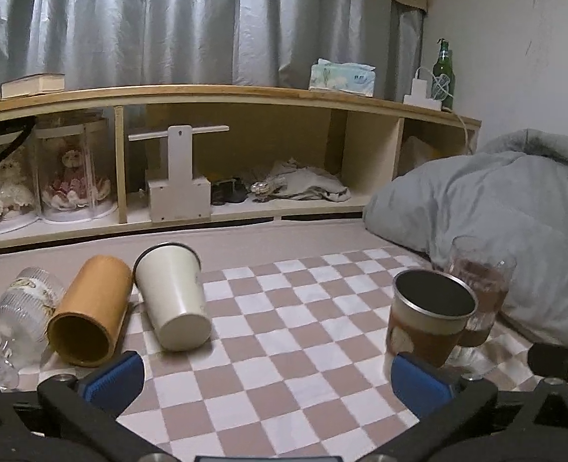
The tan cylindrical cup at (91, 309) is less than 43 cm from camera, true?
yes
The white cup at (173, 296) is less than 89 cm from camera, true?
yes
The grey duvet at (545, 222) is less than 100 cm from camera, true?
yes
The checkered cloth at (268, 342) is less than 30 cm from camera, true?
no
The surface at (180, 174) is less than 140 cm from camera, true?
yes
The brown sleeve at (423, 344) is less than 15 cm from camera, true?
no
